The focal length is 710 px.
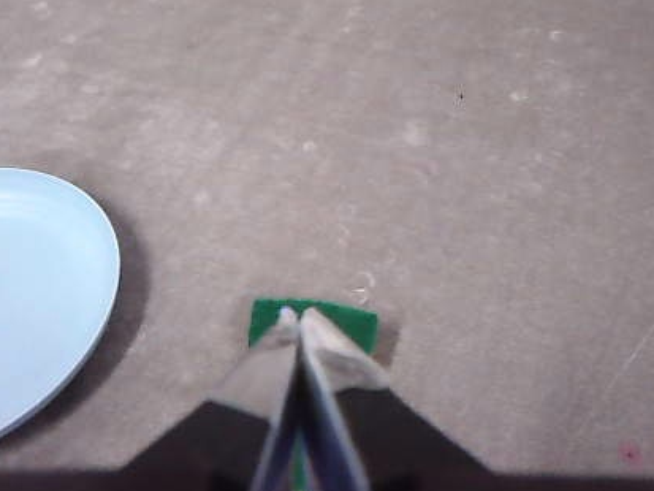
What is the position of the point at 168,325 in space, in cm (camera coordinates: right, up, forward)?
(-9.2, -4.6, 41.4)

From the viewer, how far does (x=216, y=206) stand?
1.539 feet

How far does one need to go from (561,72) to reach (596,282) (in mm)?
193

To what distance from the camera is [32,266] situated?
43.1 cm

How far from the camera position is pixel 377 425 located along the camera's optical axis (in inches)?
3.61

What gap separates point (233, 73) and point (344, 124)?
10.7cm

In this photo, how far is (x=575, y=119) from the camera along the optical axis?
0.508 m

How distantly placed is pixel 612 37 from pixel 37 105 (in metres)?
0.451

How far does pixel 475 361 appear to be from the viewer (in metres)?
0.394

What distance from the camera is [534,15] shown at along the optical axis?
1.925ft

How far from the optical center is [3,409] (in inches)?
14.71

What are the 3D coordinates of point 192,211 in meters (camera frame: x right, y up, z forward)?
(-0.089, 0.022, 0.467)

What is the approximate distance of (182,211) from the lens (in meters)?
0.467

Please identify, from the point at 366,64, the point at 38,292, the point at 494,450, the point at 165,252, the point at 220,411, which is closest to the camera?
the point at 220,411

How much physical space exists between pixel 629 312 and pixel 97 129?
37.6 cm

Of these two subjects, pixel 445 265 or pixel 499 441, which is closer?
pixel 499 441

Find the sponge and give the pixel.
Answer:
(336, 322)

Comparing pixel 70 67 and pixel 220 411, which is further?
pixel 70 67
